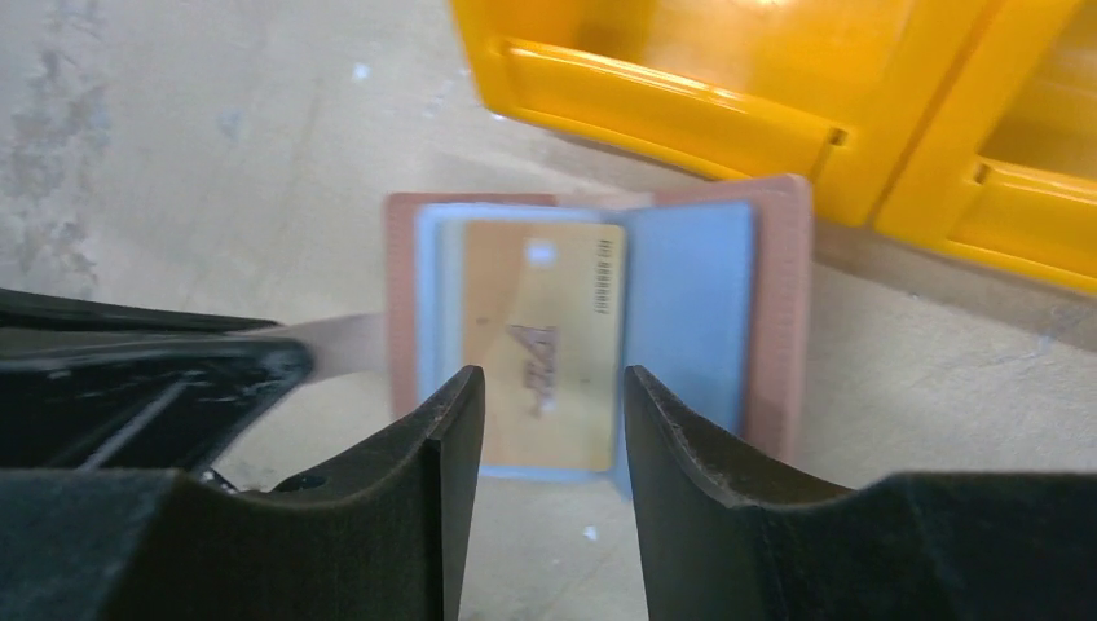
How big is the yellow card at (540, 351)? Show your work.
Real size: about 8.2 cm
Opposite edges: (536, 466), (545, 222)
Apparent size = sqrt((545 - 536)^2 + (466 - 222)^2) = 244 px
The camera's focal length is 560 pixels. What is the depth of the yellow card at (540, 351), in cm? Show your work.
Depth = focal length * real size / apparent size = 560 * 8.2 / 244 = 18.8 cm
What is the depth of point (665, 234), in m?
0.160
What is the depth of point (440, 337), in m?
0.184
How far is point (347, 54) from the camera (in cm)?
23.6
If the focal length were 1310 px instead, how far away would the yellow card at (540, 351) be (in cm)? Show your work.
Depth = focal length * real size / apparent size = 1310 * 8.2 / 244 = 44.0 cm
